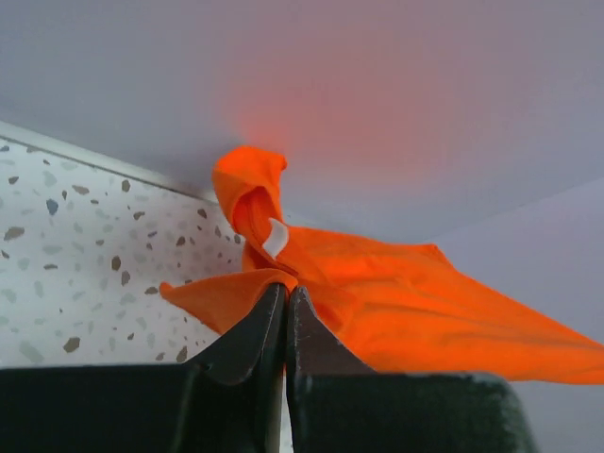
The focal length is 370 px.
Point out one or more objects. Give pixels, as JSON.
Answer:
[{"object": "orange t-shirt", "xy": [425, 311]}]

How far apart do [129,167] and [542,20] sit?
0.56 meters

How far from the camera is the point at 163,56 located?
0.39 metres

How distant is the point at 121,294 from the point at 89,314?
0.04m

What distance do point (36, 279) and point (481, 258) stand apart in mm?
899

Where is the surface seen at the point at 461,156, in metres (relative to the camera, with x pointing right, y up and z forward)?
(0.263, 0.126, 0.631)

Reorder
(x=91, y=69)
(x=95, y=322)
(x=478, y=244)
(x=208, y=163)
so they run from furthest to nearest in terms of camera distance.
1. (x=478, y=244)
2. (x=208, y=163)
3. (x=95, y=322)
4. (x=91, y=69)

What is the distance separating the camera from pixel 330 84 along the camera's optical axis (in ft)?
1.47

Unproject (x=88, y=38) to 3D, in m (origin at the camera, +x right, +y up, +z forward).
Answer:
(-0.218, 0.190, 0.361)

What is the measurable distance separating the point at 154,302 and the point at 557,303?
2.630 feet

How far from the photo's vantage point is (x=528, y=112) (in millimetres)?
534

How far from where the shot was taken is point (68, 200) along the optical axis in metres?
0.47

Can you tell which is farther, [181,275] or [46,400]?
[181,275]

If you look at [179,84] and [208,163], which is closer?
[179,84]

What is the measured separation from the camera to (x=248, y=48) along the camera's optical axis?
390 millimetres

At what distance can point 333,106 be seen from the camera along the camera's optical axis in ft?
1.59

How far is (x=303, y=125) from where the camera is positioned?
0.52 metres

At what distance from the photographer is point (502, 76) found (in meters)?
0.46
